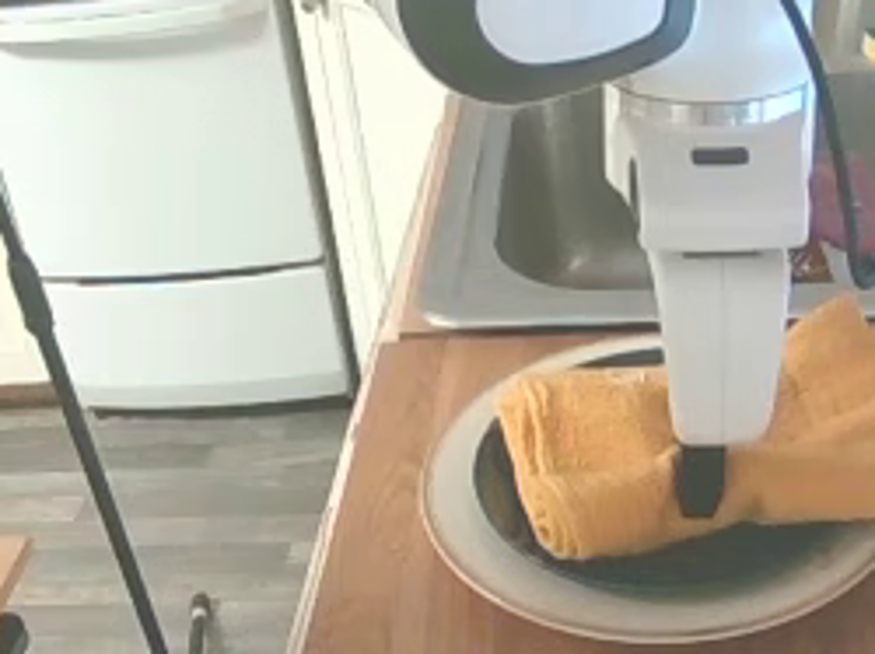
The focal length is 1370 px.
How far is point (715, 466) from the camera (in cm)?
64.9
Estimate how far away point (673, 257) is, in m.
0.524
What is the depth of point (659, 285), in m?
0.521
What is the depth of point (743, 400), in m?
0.528
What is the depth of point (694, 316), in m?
0.518
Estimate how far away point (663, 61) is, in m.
0.513
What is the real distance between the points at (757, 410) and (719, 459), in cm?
12.0
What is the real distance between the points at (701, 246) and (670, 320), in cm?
3.0
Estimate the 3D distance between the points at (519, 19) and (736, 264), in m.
0.124
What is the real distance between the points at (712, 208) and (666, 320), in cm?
4.6
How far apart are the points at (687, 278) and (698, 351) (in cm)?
2.8
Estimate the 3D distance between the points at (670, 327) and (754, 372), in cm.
3.7
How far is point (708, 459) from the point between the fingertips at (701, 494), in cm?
3.2
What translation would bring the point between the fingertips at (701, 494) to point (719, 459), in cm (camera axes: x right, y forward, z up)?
0.4, -2.5, 2.0
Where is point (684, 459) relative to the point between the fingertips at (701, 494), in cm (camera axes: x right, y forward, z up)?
-1.2, -2.3, 2.0
